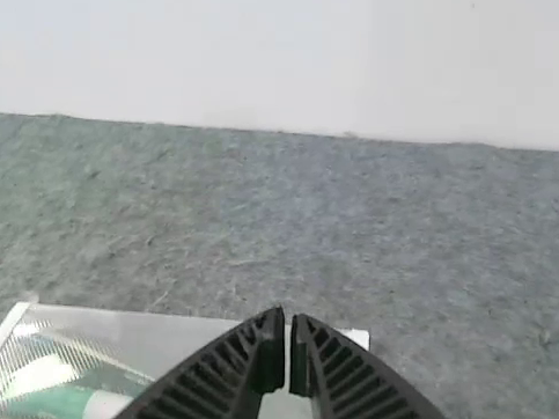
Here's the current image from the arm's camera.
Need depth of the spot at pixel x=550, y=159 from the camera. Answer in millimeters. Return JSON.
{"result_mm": 437}
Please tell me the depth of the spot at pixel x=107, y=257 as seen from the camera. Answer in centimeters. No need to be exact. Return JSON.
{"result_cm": 38}
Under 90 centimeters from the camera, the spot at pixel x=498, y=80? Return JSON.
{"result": true}
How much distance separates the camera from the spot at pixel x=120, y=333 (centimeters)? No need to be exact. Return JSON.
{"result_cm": 33}
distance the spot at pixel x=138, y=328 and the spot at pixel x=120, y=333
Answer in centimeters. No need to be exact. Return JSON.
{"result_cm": 1}
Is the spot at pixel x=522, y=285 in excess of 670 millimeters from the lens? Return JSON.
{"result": false}
